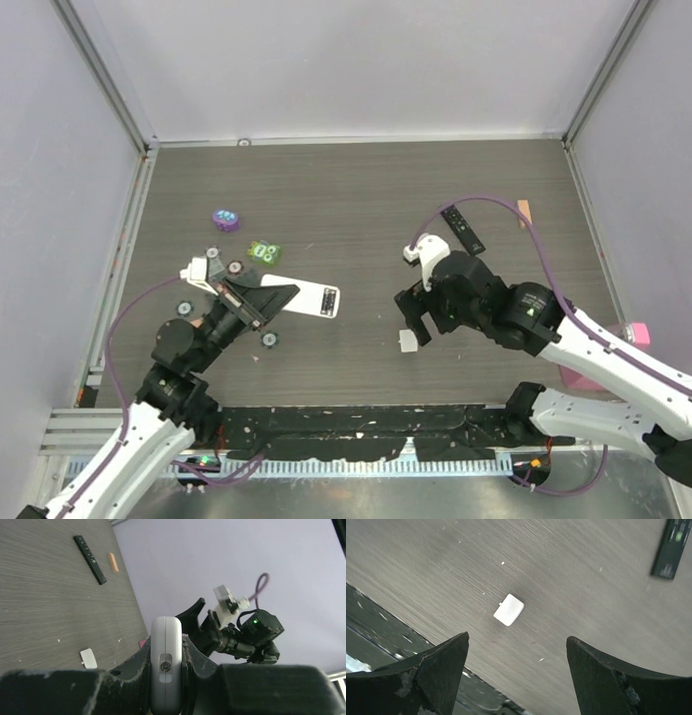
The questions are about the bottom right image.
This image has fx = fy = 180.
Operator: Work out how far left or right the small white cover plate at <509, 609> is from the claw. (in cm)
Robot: left 1.6 centimeters
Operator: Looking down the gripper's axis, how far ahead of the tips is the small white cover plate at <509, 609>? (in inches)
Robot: 5.0 inches
